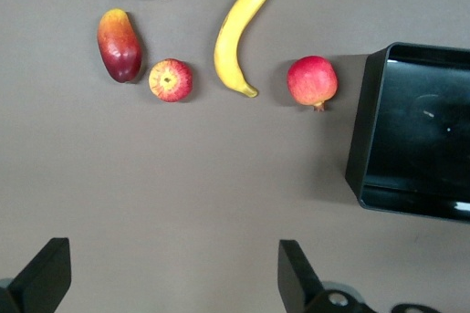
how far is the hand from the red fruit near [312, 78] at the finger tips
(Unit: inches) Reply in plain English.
Distance from the claw tips to the red fruit near [312, 78] is estimated at 16.9 in.

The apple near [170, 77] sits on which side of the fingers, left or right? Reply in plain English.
For alignment with the apple near [170, 77], the direction of travel is left.

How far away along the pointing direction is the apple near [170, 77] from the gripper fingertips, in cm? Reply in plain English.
The approach-axis offset between the TCP and the apple near [170, 77] is 40.9 cm.

